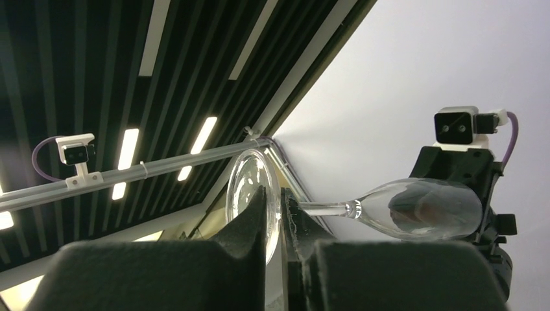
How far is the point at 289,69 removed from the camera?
2.778 m

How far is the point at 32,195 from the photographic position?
23.05 inches

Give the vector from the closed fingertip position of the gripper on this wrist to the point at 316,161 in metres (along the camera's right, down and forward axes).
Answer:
(0.132, -0.008, 0.794)

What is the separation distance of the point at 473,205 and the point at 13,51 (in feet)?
6.435

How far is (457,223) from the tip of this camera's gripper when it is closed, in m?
0.199

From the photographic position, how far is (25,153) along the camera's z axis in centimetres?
189.3

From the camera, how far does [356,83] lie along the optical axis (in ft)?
2.566

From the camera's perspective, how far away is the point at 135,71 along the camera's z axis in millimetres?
1834

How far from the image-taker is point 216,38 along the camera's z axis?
199.8cm

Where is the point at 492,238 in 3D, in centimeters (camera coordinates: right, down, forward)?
(26.8, 10.0, 34.6)

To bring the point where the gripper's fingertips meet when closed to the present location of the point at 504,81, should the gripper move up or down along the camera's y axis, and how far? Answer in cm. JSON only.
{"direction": "up", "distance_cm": 17.1}

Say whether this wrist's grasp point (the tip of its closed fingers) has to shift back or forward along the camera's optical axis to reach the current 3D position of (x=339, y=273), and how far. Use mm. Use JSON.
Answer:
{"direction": "back", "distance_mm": 118}

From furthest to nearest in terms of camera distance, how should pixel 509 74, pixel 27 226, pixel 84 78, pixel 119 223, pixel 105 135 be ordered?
1. pixel 119 223
2. pixel 27 226
3. pixel 105 135
4. pixel 84 78
5. pixel 509 74

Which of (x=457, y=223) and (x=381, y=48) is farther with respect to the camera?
(x=381, y=48)

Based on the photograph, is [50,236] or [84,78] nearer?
[84,78]

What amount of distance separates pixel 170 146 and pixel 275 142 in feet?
6.555

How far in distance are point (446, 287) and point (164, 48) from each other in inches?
81.25

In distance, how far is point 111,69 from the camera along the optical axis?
1.720 metres

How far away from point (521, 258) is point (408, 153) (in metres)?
0.316

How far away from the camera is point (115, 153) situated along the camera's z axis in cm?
239.0

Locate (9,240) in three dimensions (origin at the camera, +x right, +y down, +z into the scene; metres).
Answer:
(-2.844, 0.870, 2.944)

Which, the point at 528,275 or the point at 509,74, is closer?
the point at 509,74

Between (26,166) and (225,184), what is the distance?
2340 millimetres

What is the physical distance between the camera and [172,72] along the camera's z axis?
202.6 cm

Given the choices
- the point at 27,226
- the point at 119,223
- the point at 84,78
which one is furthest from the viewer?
the point at 119,223

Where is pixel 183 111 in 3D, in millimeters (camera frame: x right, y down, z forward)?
(-822, -414, 2435)

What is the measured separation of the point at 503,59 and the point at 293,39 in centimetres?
209.3
